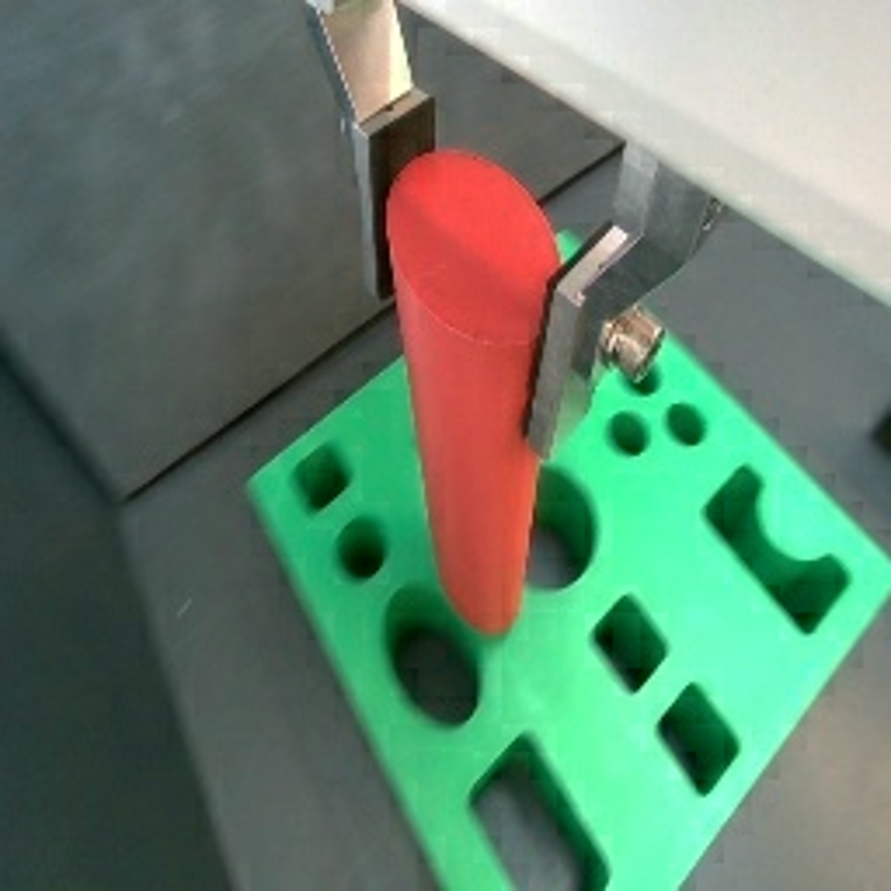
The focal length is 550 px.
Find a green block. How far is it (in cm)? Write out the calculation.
Location: (638, 701)
Opposite edges: (380, 762), (747, 416)
Span in pixels = sqrt((747 - 380)**2 + (762 - 416)**2) = 504 px
True span ~ 22.8 cm
Depth = focal length * true span / span in pixels = 550 * 22.8 / 504 = 24.9 cm
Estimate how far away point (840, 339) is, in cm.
36.8
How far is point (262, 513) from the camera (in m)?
0.34
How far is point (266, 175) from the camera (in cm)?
34.4
